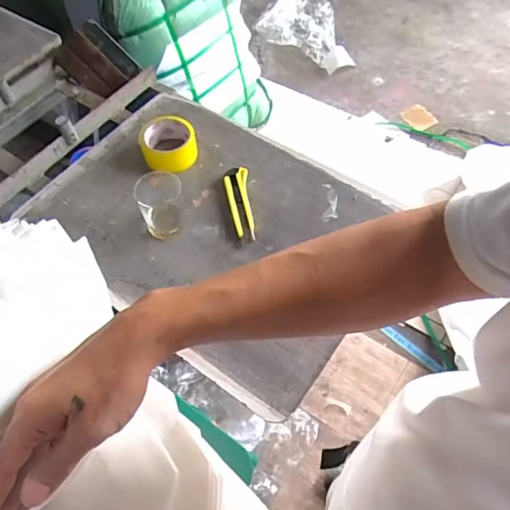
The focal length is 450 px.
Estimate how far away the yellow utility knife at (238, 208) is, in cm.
72.3
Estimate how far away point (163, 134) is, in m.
0.766
